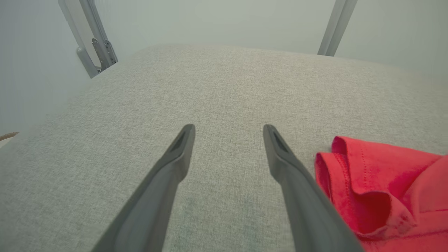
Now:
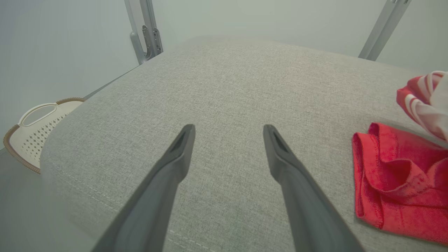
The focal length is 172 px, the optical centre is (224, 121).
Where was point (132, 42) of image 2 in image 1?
[80, 58]
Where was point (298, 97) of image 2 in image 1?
[252, 114]
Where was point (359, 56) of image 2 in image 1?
[318, 52]
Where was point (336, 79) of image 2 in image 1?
[293, 86]
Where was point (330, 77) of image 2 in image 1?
[287, 84]
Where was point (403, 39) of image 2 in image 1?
[357, 31]
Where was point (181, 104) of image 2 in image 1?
[111, 141]
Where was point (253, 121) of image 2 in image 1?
[200, 153]
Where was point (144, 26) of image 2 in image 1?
[94, 39]
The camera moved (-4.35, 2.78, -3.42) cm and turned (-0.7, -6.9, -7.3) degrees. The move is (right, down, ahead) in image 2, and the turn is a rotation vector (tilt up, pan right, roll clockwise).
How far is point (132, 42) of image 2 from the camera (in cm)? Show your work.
Same point in image 1: (80, 58)
Lens distortion: too large to triangulate
Depth by eye ≈ 73.8 cm
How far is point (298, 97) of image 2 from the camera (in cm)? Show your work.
Same point in image 1: (252, 114)
Lens distortion: small
Corrected for the turn = (252, 114) rotated by (0.7, 6.9, 7.3) degrees = (275, 117)
Disparity in x = 275 − 298 = -23 px
Pixels from centre = 275 − 224 = 51 px
Depth = (focal length × move right − pixels from centre × move ahead) / disparity = (172 × (-4.35) − 51 × (-3.42)) / (-23) = (-748.2 − (-174.42)) / (-23) = -573.78 / (-23) = 24.9 cm
